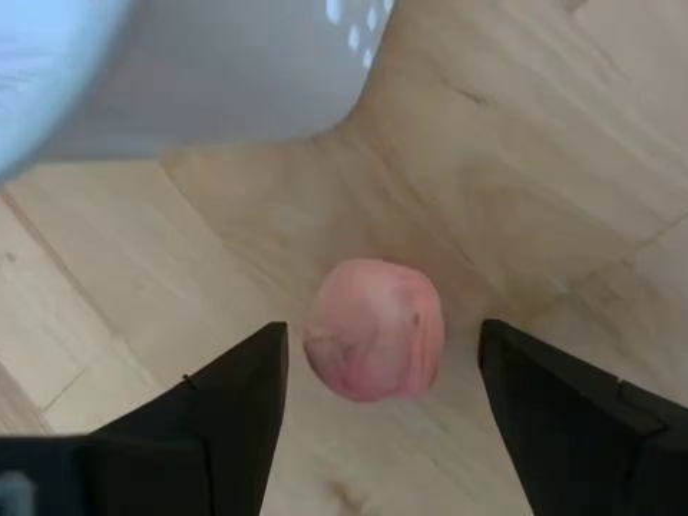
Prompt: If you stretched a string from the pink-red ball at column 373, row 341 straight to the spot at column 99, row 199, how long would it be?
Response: 8.8 centimeters

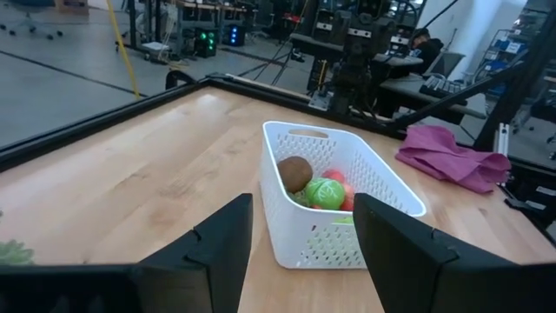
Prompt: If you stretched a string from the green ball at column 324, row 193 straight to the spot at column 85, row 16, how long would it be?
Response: 526.1 centimeters

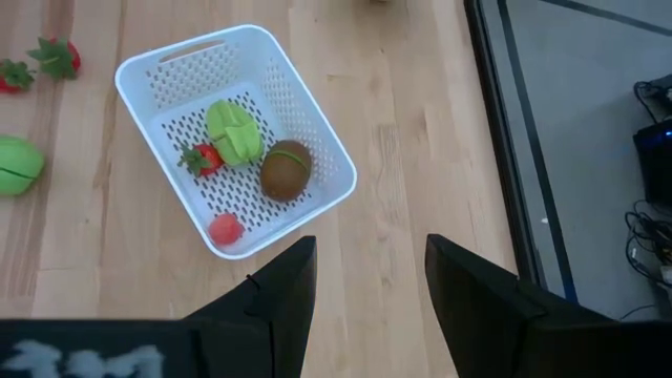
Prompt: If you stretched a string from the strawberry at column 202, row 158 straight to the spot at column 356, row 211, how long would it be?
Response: 17.9 centimeters

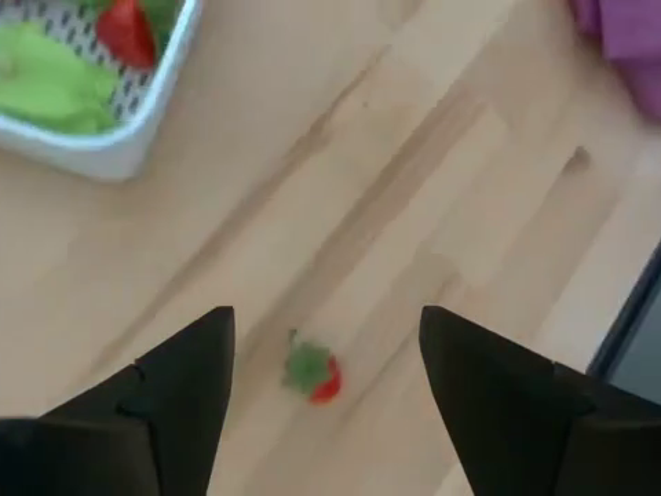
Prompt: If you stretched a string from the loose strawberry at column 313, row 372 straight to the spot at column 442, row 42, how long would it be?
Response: 21.4 centimeters

